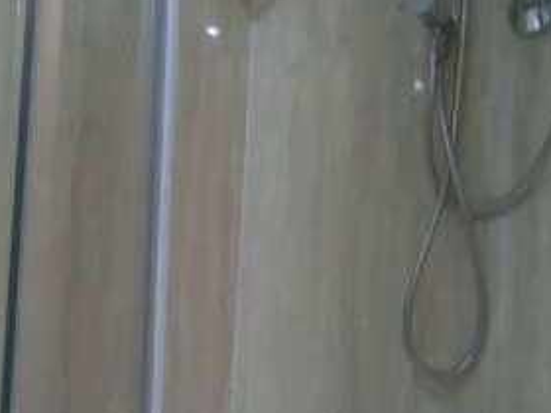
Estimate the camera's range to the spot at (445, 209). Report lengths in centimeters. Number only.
111.3
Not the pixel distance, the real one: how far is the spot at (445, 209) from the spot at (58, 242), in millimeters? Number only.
620
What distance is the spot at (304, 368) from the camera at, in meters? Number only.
1.180
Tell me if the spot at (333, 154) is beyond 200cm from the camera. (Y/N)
N
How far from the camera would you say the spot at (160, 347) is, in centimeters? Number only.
108.3
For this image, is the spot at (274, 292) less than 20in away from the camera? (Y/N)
N
